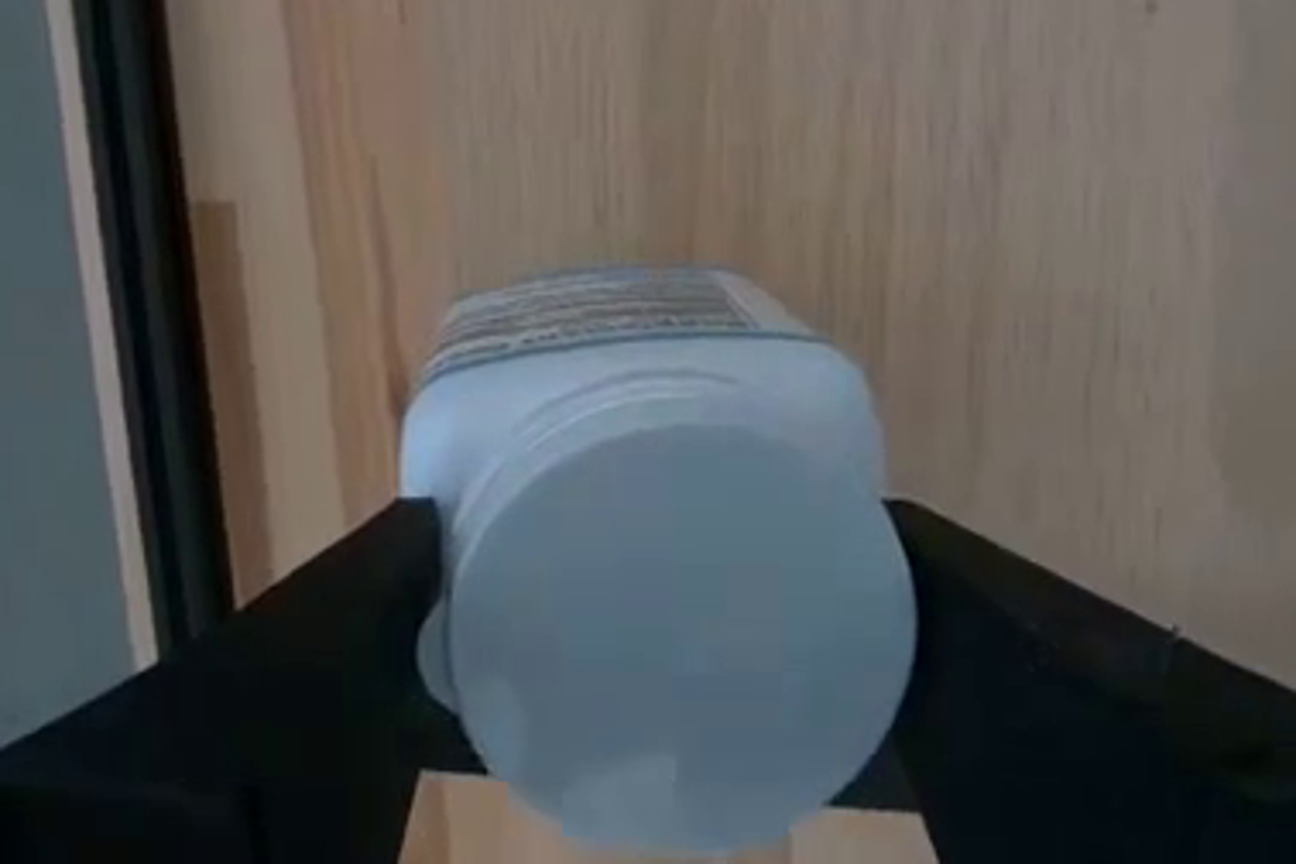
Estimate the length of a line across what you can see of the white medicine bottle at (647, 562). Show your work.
True size: about 3.7 cm
Edges: (444, 580), (898, 542)
Apparent size = sqrt((898 - 444)^2 + (580 - 542)^2) = 456 px
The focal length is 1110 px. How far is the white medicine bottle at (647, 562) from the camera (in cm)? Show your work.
Depth = focal length * true size / apparent size = 1110 * 3.7 / 456 = 9.0 cm
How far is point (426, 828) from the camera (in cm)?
36.4
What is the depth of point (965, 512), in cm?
16.9
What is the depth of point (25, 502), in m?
1.131
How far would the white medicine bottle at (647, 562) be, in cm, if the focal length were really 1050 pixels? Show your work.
Depth = focal length * true size / apparent size = 1050 * 3.7 / 456 = 8.5 cm
